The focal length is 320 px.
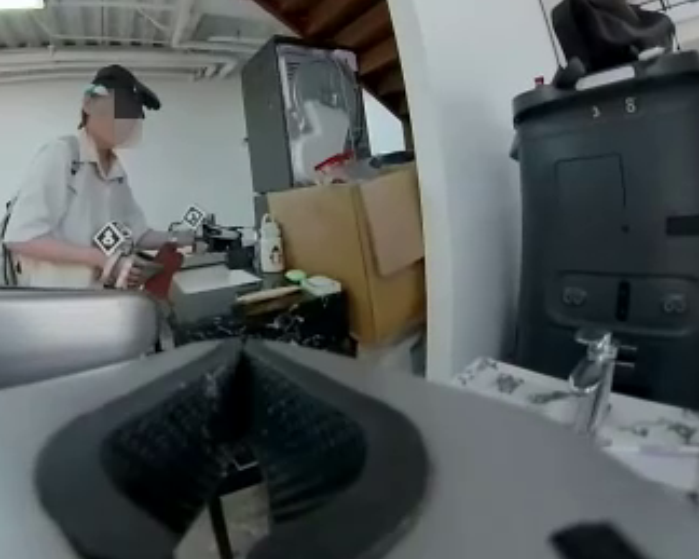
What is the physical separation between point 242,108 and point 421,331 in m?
2.973

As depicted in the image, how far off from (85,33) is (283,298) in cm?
309.2

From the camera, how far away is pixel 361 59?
228.0 centimetres

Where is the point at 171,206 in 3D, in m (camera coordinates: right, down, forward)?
(-1.684, -0.650, 2.737)

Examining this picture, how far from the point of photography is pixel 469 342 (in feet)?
3.414

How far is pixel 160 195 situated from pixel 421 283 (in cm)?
266.1

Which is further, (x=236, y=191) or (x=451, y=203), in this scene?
(x=236, y=191)

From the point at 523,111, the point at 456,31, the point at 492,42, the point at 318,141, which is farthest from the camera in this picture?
the point at 318,141

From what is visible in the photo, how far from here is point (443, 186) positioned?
0.878 m

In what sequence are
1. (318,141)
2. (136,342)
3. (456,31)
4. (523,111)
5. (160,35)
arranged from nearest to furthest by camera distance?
(136,342) → (523,111) → (456,31) → (318,141) → (160,35)

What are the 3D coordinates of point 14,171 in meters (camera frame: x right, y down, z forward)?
(-2.842, -0.763, 1.729)

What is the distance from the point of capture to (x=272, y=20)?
1.991 meters

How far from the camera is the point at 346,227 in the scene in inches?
35.90

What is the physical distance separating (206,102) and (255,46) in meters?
0.829

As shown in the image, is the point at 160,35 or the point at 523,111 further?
the point at 160,35

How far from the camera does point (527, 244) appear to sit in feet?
2.845

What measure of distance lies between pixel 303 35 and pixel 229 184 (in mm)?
1687

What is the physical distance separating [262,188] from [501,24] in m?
1.454

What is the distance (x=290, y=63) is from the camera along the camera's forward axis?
1.411 meters

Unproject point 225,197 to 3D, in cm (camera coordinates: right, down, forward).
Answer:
(-125.0, -81.1, 307.9)

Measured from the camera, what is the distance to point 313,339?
0.924 m

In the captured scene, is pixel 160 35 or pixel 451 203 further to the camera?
pixel 160 35

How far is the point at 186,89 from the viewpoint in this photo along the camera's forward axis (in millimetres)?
2621
